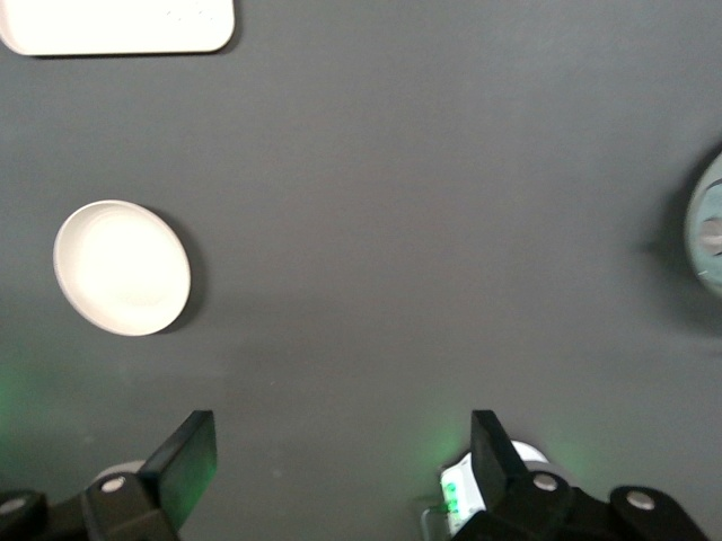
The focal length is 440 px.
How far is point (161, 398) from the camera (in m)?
0.704
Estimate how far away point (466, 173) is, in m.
0.564
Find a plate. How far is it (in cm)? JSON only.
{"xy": [119, 258], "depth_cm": 63.1}
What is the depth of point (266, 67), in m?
0.548
